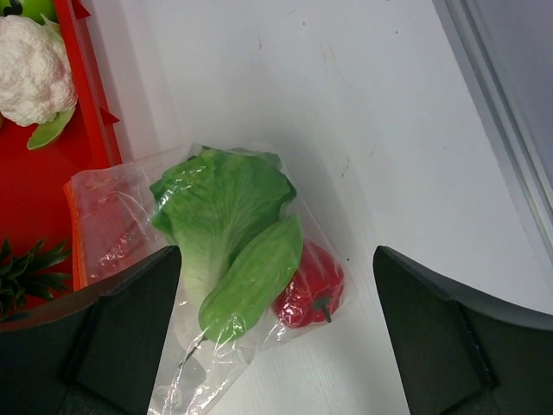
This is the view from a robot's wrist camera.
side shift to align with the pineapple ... left 259 mm
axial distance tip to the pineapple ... 90 mm
